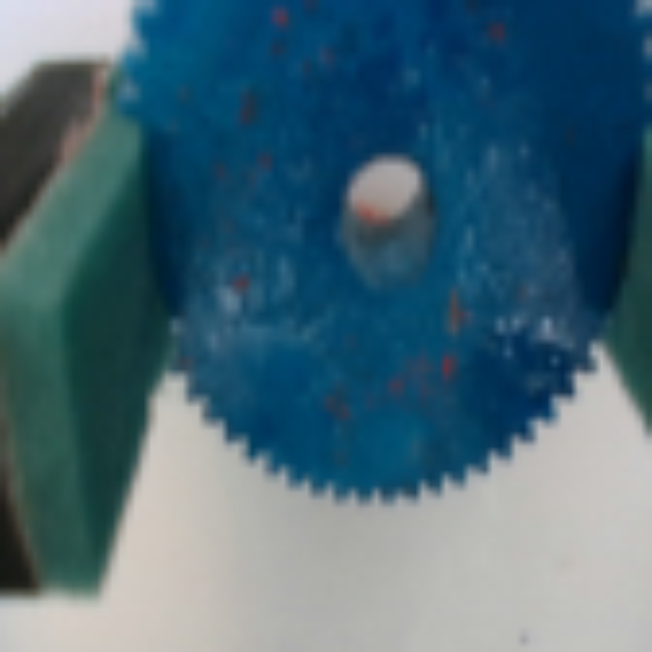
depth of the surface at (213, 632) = 0.330 m
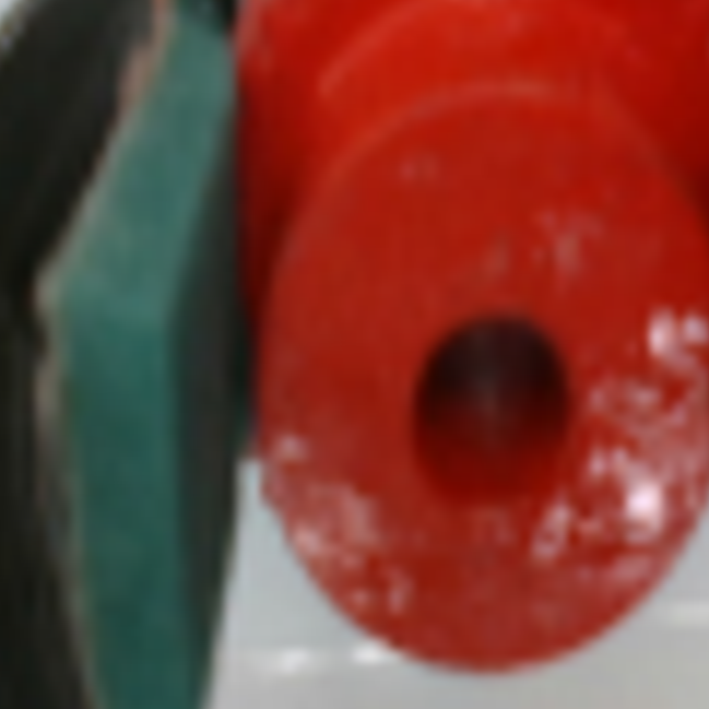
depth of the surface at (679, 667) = 0.327 m
